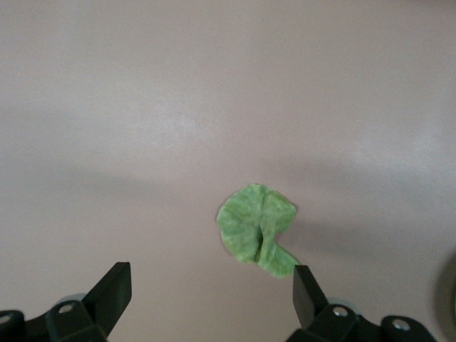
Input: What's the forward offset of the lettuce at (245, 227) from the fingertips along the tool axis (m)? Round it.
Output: 0.22 m in the pointing direction.
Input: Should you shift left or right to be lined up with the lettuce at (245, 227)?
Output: Right, judging by the image.
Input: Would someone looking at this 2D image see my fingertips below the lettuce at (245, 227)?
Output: Yes.
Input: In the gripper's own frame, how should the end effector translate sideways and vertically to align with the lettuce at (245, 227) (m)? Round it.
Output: The gripper should go 0.03 m to the right and 0.03 m down.
